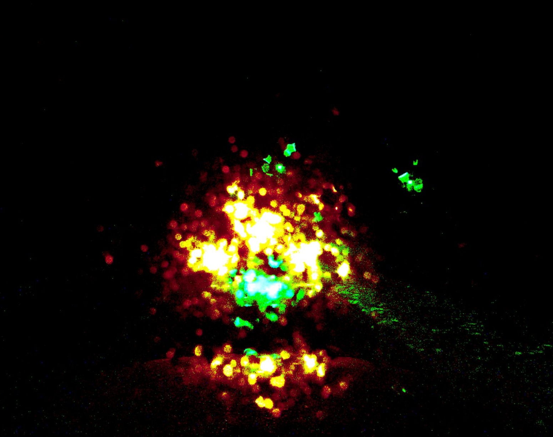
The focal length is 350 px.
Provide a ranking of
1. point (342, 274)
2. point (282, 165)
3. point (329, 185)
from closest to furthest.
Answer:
point (342, 274)
point (329, 185)
point (282, 165)

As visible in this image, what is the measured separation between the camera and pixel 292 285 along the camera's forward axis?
4989mm

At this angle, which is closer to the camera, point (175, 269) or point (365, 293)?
point (365, 293)

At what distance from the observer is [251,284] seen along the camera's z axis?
4.90 m

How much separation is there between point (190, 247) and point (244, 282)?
46674 mm

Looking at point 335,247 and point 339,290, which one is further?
point 335,247

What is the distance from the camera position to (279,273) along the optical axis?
197 inches

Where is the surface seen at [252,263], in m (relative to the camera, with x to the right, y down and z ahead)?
(-0.36, 0.64, 5.00)

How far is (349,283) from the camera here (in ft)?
26.3

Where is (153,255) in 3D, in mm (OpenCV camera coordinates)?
(-6598, 1962, 18096)

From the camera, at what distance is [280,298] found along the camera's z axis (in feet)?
16.1

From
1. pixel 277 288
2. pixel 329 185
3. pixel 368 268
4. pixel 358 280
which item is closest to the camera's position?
pixel 277 288

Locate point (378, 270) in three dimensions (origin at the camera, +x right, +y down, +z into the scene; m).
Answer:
(2.89, 1.45, 10.14)

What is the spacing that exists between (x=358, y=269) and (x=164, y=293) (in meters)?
5.54

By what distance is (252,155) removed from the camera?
52609 mm

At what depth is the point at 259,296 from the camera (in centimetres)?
493

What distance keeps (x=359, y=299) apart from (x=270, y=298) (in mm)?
2318

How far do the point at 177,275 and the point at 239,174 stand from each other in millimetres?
40883

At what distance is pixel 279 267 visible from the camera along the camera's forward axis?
500 centimetres

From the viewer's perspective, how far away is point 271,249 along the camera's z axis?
5021mm

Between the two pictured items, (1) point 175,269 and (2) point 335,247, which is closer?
(1) point 175,269

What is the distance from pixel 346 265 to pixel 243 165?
40.8 m

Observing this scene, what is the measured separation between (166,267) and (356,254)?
7.08 meters
